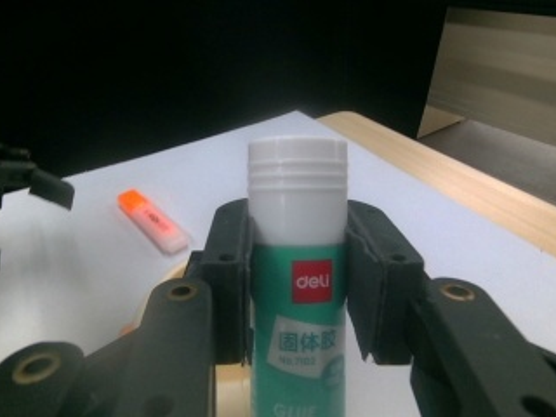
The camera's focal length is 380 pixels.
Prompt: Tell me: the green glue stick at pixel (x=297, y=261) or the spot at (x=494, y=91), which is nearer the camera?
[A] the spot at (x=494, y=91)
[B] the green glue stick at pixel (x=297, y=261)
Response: B

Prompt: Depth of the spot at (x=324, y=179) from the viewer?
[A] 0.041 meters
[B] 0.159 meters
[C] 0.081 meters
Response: C

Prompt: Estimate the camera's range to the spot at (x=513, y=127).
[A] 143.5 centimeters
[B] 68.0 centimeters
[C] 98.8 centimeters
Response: A

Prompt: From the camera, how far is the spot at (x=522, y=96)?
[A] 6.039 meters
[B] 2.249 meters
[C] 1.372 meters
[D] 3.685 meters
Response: C

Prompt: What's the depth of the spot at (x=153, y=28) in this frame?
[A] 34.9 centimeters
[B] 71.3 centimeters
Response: B

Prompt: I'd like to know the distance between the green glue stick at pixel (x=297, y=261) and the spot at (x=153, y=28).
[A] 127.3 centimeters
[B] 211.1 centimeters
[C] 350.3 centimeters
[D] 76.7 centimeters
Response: D

